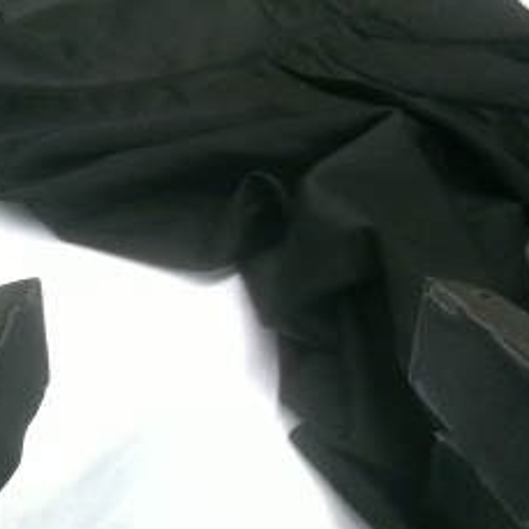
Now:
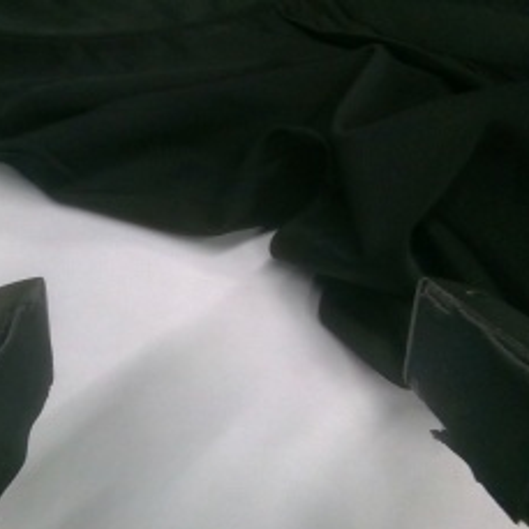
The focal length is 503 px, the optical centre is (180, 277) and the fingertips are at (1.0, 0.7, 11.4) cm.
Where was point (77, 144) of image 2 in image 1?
[83, 188]
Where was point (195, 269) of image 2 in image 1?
[188, 297]
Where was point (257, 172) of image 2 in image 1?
[241, 211]
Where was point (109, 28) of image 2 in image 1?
[114, 79]
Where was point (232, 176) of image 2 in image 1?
[220, 215]
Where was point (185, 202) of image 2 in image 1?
[179, 239]
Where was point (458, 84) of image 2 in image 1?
[434, 125]
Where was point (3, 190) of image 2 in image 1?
[17, 230]
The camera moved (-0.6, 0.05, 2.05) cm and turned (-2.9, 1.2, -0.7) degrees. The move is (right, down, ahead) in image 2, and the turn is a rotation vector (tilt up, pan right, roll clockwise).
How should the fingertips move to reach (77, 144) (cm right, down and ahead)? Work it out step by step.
Match in image 1: (83, 188)
Lens distortion: small
Without the rotation = (83, 188) rotated by (2.9, -1.2, 0.7) degrees = (72, 160)
Shift in y = 160 - 144 = 16 px
Pixels from centre = 160 - 277 = -117 px
Depth = (focal length * move down - pixels from centre * move ahead) / shift = (503 * 0.05 - (-117) * 2.05) / 16 = (25.15 - (-239.85)) / 16 = 265 / 16 = 16.6 cm
Right of the camera = (x - centre x) * depth / focal length = (77 - 180) * 16.6 / 503 = -3.4 cm
Down from the camera = (y - centre y) * depth / focal length = (144 - 277) * 16.6 / 503 = -4.4 cm
From the fingertips = (right, down, depth) - fingertips = (-3.4, -4.4, 16.6) - (1.0, 0.7, 11.4) = (-4.4, -5.1, 5.2) cm
Between the fingers? no
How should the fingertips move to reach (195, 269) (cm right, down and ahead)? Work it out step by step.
Match in image 1: (188, 297)
Lens distortion: small
Without the rotation = (188, 297) rotated by (2.9, -1.2, 0.7) degrees = (177, 272)
Shift in x = 177 - 195 = -18 px
Pixels from centre = 177 - 180 = -3 px
Depth = (focal length * move right - pixels from centre * move ahead) / shift = (503 * (-0.6) - (-3) * 2.05) / (-18) = (-301.8 - (-6.15)) / (-18) = -295.65 / (-18) = 16.4 cm
Right of the camera = (x - centre x) * depth / focal length = (195 - 180) * 16.4 / 503 = 0.5 cm
Down from the camera = (y - centre y) * depth / focal length = (269 - 277) * 16.4 / 503 = -0.3 cm
From the fingertips = (right, down, depth) - fingertips = (0.5, -0.3, 16.4) - (1.0, 0.7, 11.4) = (-0.5, -1.0, 5.0) cm
Between the fingers? no
